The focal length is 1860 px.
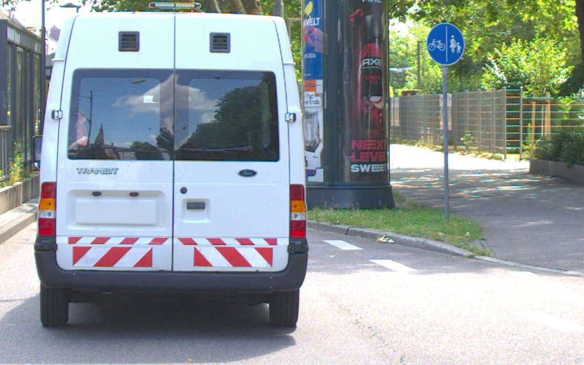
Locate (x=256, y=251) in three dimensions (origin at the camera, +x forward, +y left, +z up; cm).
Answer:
(1265, 24, -46)

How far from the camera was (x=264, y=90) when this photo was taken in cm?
1522

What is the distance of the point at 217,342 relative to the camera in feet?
43.8

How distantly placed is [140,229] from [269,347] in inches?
49.7

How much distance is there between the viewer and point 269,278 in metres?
12.7

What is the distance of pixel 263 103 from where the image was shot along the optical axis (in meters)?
15.3

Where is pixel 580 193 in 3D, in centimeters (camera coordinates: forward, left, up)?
(3500, -540, -21)

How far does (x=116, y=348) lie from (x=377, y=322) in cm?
290

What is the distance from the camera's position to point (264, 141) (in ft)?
50.0

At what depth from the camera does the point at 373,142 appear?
31.1m

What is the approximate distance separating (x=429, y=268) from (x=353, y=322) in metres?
5.95

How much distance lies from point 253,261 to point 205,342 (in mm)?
921

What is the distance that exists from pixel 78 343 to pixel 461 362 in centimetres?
273

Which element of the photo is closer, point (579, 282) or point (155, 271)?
point (155, 271)

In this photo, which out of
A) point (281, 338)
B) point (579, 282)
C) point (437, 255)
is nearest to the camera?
point (281, 338)

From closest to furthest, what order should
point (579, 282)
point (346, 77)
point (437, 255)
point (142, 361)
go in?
point (142, 361) < point (579, 282) < point (437, 255) < point (346, 77)

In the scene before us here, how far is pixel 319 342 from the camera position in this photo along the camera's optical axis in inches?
528

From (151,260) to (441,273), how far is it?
7.97m

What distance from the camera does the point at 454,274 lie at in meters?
19.9

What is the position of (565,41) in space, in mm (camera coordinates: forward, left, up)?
(54672, -7987, 4122)

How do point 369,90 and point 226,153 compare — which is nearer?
point 226,153

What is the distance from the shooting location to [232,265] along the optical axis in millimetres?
12609

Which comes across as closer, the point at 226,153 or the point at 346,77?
the point at 226,153
